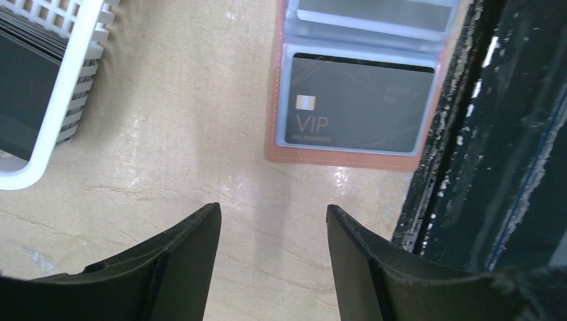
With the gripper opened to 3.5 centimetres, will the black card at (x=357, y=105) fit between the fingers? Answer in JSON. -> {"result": false}
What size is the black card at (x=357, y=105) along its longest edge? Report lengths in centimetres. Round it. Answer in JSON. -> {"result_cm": 8}
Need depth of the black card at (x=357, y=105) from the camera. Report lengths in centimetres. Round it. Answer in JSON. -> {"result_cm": 17}
